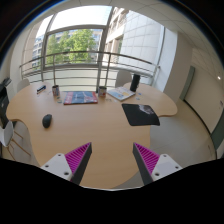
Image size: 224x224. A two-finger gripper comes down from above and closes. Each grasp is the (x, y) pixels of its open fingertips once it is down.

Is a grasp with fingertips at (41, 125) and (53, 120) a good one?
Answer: Yes

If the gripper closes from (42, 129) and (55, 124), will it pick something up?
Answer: No

